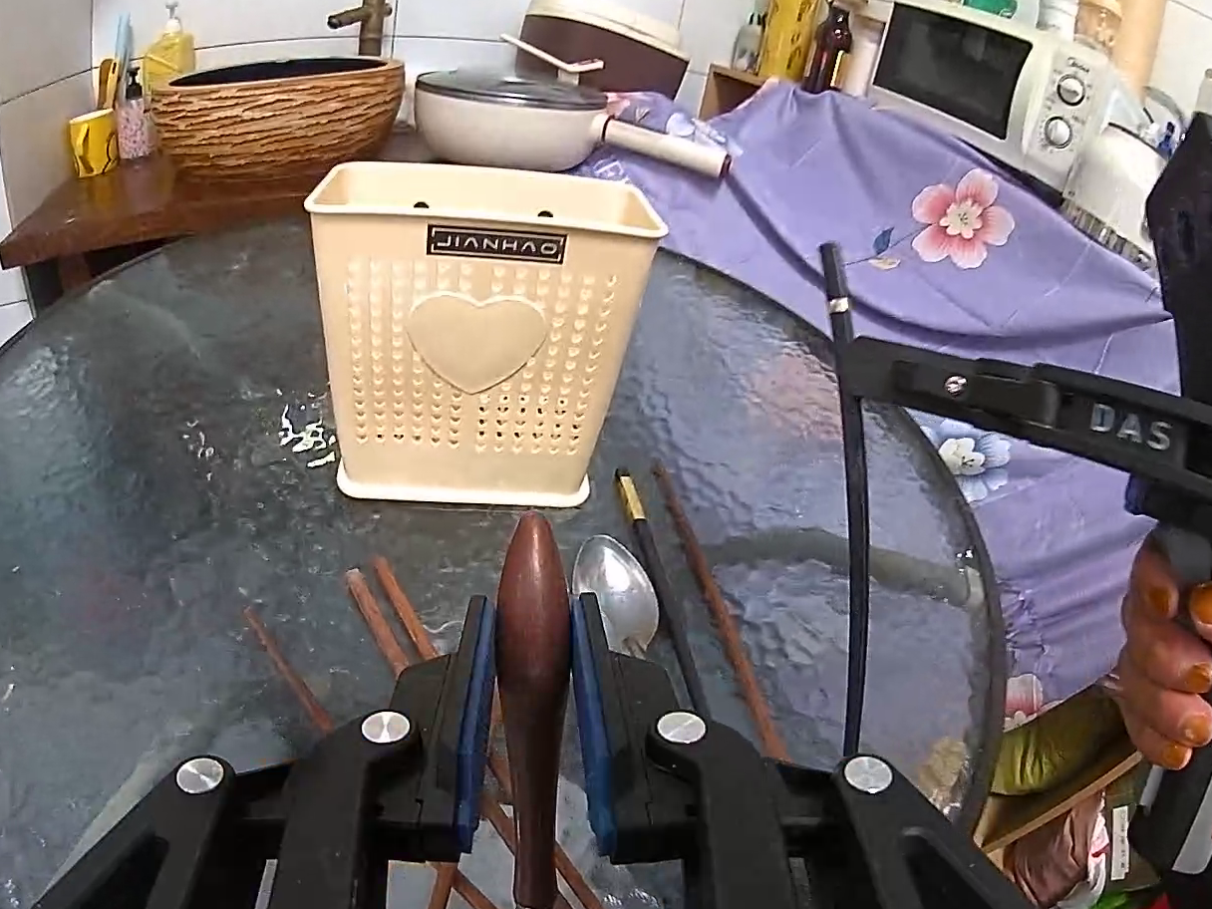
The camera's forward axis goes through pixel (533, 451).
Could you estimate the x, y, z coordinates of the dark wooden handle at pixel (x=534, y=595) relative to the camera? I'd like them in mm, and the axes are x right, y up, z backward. (0, -26, -110)
